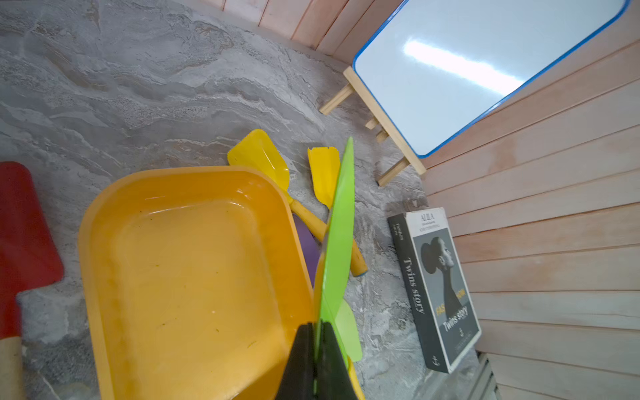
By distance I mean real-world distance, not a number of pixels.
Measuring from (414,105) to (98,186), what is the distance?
1.387ft

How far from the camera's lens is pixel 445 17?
1.016 ft

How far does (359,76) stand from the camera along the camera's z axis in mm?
358

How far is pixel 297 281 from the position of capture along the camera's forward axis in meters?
0.239

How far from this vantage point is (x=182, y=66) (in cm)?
27.9

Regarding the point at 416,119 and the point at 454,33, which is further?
the point at 416,119

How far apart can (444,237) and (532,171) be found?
0.219 meters

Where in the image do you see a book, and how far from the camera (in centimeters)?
(436,287), 42.8 centimeters

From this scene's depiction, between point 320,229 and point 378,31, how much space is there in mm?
283

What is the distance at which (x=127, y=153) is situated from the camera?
22.3 centimetres

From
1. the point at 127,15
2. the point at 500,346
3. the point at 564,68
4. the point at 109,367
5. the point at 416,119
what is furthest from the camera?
the point at 500,346

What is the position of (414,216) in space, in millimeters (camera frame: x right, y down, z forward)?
(199, 22, 446)

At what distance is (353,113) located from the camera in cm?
47.6

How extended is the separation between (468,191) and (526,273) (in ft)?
0.671

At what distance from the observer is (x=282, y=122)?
0.353 m

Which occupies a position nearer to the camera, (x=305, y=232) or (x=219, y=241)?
(x=219, y=241)

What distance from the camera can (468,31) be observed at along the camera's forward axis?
315 mm

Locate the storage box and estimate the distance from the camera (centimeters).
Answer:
(99, 225), 16.2 centimeters

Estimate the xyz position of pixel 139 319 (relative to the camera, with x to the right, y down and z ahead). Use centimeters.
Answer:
(-15.2, 9.4, 19.5)
